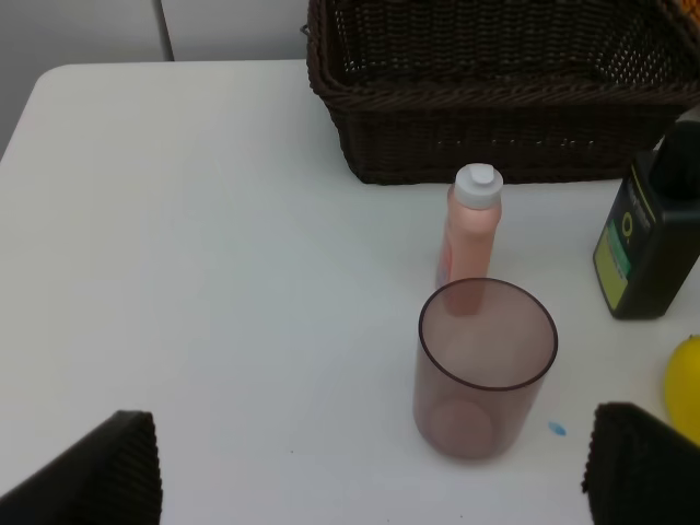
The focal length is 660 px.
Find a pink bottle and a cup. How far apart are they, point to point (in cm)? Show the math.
Pink bottle: at (474, 233), depth ≈ 39.9 cm
Cup: at (487, 365), depth ≈ 37.9 cm
Gap across the image ≈ 7.7 cm
Depth gap = 39.9 - 37.9 = 2.0 cm
Straight-line distance = √(gap across the image² + depth gap²) = √(7.7² + 2.0²) = 8.0 cm
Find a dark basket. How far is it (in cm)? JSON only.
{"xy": [492, 98], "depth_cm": 47.2}
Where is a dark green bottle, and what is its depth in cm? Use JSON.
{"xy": [650, 247], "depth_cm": 40.2}
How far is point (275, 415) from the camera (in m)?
0.424
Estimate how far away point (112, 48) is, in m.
0.738
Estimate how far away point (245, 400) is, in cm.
43.0
